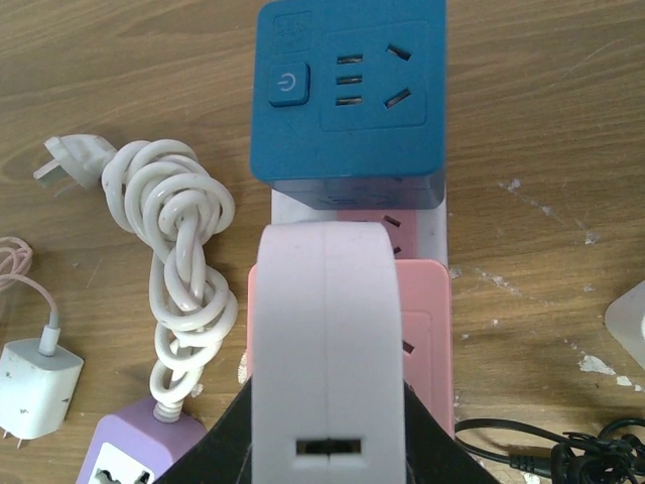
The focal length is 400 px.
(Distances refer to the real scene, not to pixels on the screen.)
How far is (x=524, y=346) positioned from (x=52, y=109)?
1.063ft

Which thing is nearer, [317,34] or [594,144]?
[317,34]

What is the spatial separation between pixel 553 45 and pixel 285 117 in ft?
0.48

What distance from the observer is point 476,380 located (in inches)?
7.14

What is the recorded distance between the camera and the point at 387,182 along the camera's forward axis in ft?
0.39

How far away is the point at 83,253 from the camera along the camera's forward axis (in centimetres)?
25.1

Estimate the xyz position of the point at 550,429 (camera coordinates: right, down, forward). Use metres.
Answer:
(0.100, 0.081, 0.171)

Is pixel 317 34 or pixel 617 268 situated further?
pixel 617 268

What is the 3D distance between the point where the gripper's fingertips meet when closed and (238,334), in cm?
13.1

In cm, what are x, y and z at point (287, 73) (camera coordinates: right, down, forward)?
(-1.1, -5.2, 12.0)

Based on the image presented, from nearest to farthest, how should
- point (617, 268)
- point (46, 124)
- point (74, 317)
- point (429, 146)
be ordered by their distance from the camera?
point (429, 146)
point (617, 268)
point (74, 317)
point (46, 124)

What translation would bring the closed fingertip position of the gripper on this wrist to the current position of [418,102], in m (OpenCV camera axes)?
(0.026, -0.072, 0.014)

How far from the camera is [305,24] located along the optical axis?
121mm

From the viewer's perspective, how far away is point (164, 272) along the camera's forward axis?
0.19 metres

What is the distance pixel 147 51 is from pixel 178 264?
0.15 meters

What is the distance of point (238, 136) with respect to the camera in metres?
0.23

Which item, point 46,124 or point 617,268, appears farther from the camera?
point 46,124

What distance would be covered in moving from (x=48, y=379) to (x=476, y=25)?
0.30 m

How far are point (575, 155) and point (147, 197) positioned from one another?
20.4cm

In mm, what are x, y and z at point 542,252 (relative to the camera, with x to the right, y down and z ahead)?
(99, 4, 178)

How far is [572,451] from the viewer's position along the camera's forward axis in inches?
5.41

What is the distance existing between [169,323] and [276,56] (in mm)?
128

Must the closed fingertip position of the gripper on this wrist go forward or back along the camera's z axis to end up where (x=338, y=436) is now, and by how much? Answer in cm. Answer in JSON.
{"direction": "back", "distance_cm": 4.3}

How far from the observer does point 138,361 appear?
233 mm

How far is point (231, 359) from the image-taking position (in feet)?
0.71

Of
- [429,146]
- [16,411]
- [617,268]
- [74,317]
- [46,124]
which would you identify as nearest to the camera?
[429,146]

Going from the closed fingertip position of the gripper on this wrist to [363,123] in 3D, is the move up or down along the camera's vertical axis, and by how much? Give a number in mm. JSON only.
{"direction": "up", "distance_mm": 67}
